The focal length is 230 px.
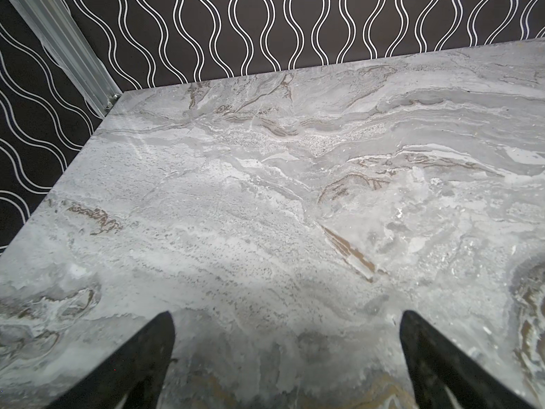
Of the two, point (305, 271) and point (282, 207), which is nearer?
point (305, 271)

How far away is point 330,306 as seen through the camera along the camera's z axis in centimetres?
14.7

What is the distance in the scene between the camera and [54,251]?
0.211 metres

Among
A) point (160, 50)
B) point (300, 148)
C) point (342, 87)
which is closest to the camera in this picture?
point (300, 148)

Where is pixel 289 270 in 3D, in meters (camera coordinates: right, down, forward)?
(0.013, 0.043, 0.165)

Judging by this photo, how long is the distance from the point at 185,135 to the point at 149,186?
0.079 m

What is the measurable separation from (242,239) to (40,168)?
312 millimetres

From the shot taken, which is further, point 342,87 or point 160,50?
point 160,50

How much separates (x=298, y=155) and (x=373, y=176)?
0.248ft

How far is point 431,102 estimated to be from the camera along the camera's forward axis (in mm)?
254

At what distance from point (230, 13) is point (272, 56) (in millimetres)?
80

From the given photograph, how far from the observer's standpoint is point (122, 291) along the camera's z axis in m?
0.178

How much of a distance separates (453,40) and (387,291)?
426 millimetres

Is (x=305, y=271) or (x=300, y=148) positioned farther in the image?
(x=300, y=148)

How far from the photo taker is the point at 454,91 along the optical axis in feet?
0.856

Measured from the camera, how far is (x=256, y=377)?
0.436 feet

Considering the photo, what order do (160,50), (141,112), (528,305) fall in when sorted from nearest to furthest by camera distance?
(528,305) < (141,112) < (160,50)

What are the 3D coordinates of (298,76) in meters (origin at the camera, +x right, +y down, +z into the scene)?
(0.040, -0.176, 0.337)

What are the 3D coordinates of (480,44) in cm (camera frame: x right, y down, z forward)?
(34.3, -24.6, 34.9)

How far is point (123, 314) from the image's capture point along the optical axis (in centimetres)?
16.8

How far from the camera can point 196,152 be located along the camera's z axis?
264 mm

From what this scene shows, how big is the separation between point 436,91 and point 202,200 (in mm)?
296

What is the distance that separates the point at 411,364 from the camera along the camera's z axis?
0.087m
